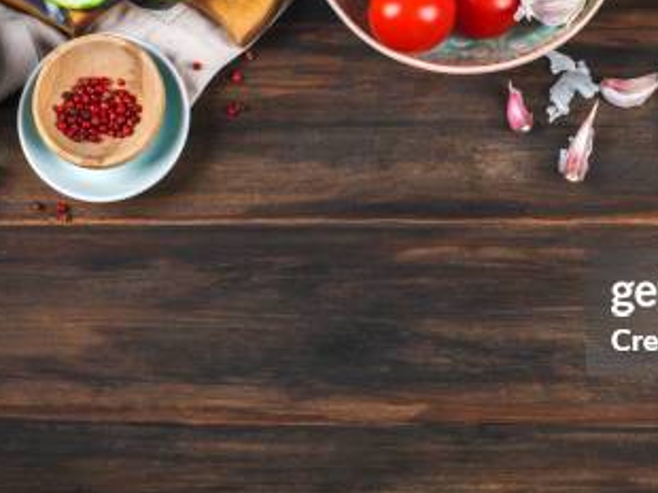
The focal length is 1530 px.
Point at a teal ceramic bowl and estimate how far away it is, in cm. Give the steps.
Position in the image: (113, 175)
Edge pixels: (32, 171), (187, 124)
Span in the image = √((187 − 32)² + (171 − 124)²) = 162 px
Real span ≈ 11.3 cm
Distance = focal length × real span ÷ span in the image = 1530 × 11.3 ÷ 162 = 106.7 cm
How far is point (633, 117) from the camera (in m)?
1.08
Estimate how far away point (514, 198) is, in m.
1.08
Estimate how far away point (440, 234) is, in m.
1.08
